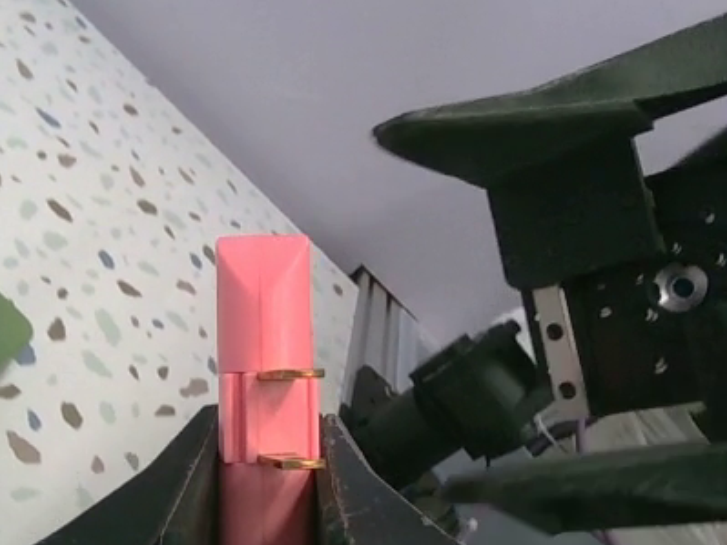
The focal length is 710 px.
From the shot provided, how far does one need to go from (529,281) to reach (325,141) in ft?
1.83

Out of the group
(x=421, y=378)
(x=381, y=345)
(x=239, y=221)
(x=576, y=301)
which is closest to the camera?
(x=576, y=301)

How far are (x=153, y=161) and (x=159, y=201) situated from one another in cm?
5.6

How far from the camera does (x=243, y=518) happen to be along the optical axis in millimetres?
111

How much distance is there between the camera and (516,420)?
0.50 metres

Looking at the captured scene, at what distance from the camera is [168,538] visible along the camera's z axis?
0.08 meters

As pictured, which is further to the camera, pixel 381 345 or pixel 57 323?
pixel 381 345

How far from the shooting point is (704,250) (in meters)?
0.23

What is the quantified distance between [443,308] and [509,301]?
0.251ft

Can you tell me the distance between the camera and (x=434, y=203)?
80.0 cm

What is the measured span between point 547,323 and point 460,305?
0.61 metres

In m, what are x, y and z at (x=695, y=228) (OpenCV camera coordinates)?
(0.105, -0.014, 0.234)

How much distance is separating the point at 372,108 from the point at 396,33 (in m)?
0.08

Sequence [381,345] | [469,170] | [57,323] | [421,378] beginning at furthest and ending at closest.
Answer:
[381,345] > [421,378] > [57,323] > [469,170]

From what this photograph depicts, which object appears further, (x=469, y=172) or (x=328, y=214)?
(x=328, y=214)

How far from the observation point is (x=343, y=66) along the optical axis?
0.74 meters

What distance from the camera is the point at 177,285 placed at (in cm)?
52.6

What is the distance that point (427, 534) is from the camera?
0.08 metres

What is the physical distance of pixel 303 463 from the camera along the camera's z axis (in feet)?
0.36

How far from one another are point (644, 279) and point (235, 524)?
0.569ft

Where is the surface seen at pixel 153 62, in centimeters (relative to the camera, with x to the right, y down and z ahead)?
(-22.2, -22.2, 74.6)

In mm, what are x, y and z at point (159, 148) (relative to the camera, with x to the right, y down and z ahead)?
(-187, -113, 644)

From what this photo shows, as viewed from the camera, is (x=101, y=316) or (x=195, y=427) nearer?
(x=195, y=427)
